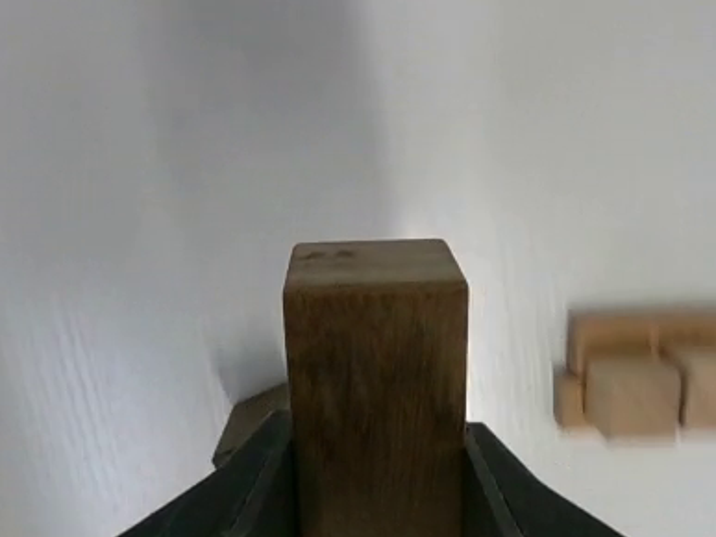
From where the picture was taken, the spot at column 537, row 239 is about 318mm away.
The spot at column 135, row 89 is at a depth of 304mm.
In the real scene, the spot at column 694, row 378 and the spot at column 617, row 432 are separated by 38mm, point to point.
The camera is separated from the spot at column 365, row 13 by 301mm.
